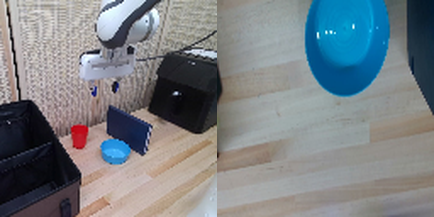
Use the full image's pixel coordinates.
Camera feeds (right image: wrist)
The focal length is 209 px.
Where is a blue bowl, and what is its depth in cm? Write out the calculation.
Position in the image: (348, 44)
Edge pixels: (305, 48), (387, 48)
Span in pixels = 387 − 305 = 82 px
Real span ≈ 11.2 cm
Distance from the camera = focal length × real span ÷ span in pixels = 209 × 11.2 ÷ 82 = 28.5 cm
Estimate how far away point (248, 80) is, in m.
0.327
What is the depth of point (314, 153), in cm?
37.5
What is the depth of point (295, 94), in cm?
33.4
